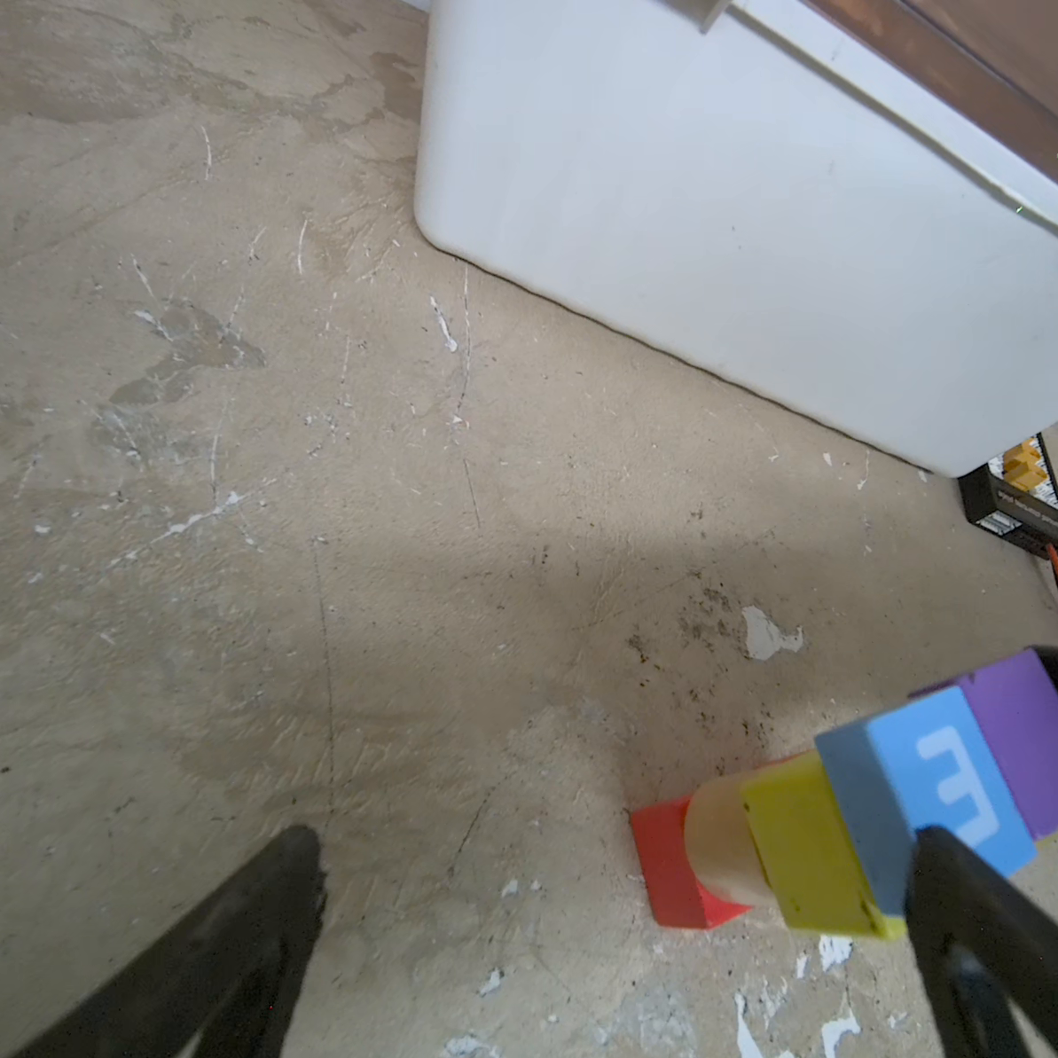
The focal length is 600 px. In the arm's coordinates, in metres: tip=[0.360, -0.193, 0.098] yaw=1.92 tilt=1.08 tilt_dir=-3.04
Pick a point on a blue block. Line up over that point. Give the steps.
Blue block: pixel (912, 766)
Where the gripper would land: (474, 895)
Offset right in the image ≈ 0.050 m
Offset up in the image ≈ 0.015 m
Image right, in the arm's axes = (cos(yaw), sin(yaw)) = (cos(1.92), sin(1.92)) = (-0.342, 0.940)
Image up, in the arm's axes = (-sin(yaw), cos(yaw)) = (-0.940, -0.342)
Move = offset right · image right + offset up · image up = 0.050 · (-0.342, 0.940) + 0.015 · (-0.940, -0.342) = (-0.031, 0.042) m
Goal = tip + move = (0.360, -0.193) + (-0.031, 0.042) = (0.329, -0.151) m
Distance to move = √((-0.031)² + 0.042²) = 0.052 m
Already lined up (within 0.02 m)? 0.052 ≥ 0.02, so no
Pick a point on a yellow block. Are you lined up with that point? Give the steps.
Yellow block: pixel (805, 848)
Where the gripper would land: (474, 895)
Offset right in the image ≈ 0.048 m
Offset up in the image ≈ 0.005 m
Image right, in the arm's axes = (cos(yaw), sin(yaw)) = (cos(1.92), sin(1.92)) = (-0.342, 0.940)
Image up, in the arm's axes = (-sin(yaw), cos(yaw)) = (-0.940, -0.342)
Move = offset right · image right + offset up · image up = 0.048 · (-0.342, 0.940) + 0.005 · (-0.940, -0.342) = (-0.021, 0.043) m
Goal = tip + move = (0.360, -0.193) + (-0.021, 0.043) = (0.339, -0.150) m
Distance to move = √((-0.021)² + 0.043²) = 0.048 m
Lined up (within 0.02 m)? 0.048 ≥ 0.02, so no
